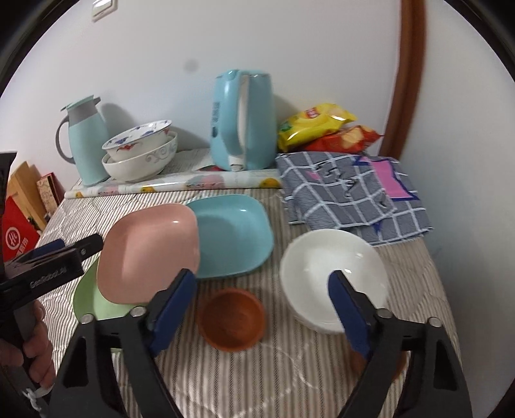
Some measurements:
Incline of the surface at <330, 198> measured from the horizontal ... 22°
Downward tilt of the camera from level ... 44°
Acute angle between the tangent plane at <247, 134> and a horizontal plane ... 78°
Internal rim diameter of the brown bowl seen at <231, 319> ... 6 cm
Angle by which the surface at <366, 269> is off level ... 51°
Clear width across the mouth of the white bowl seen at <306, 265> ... 11 cm
